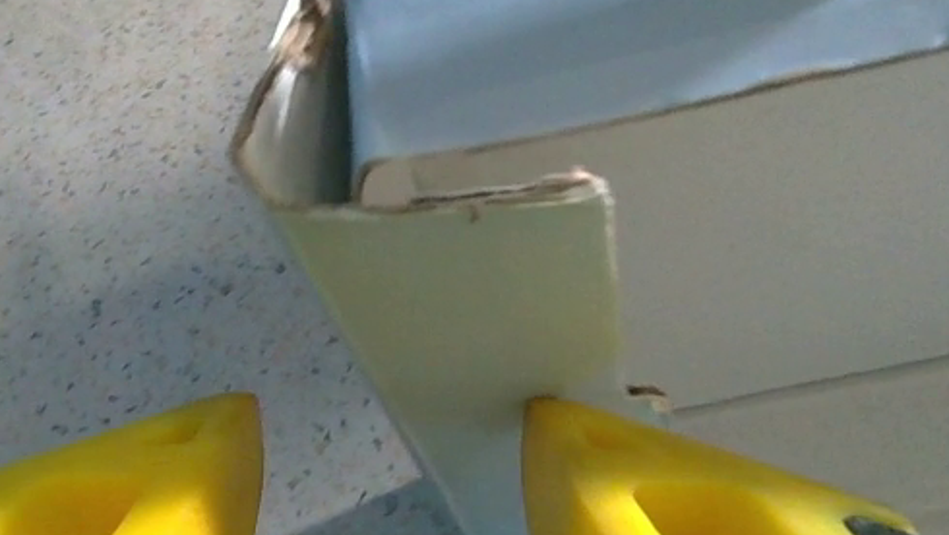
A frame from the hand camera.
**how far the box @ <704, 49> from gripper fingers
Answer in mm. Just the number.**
58

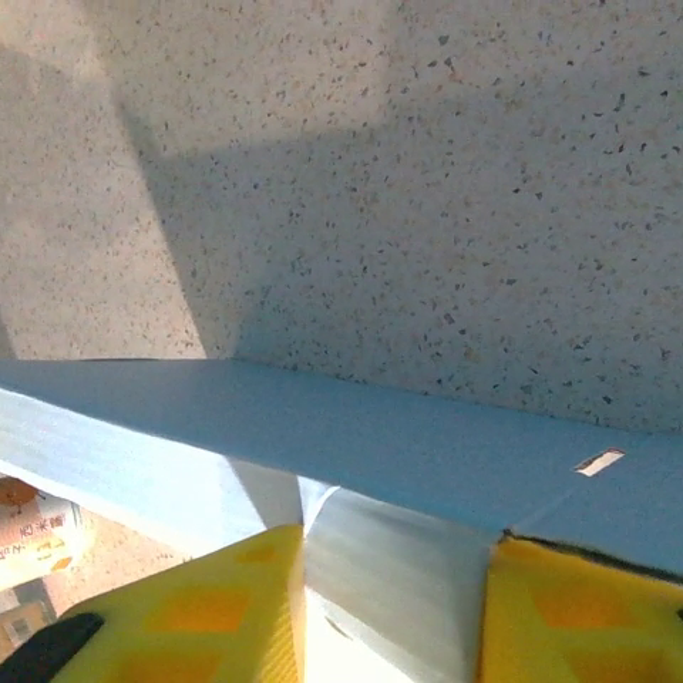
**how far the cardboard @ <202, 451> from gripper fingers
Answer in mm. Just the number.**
43

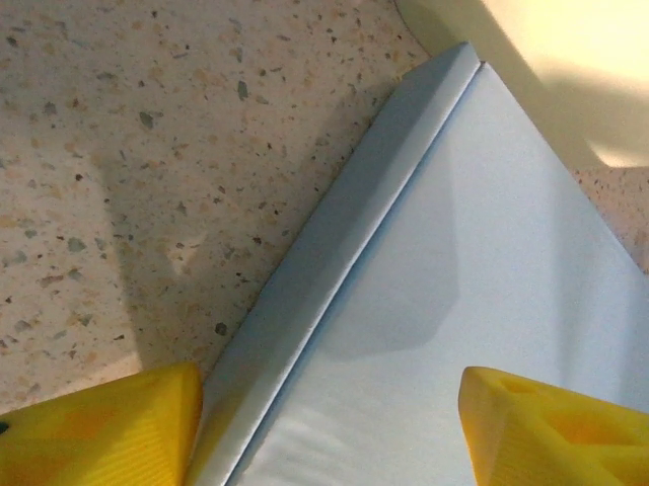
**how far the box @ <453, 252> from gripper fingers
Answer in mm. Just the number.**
48

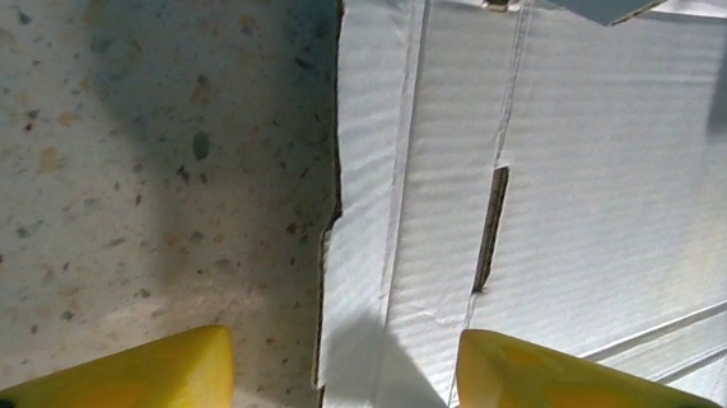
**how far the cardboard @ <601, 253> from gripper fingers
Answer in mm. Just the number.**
127

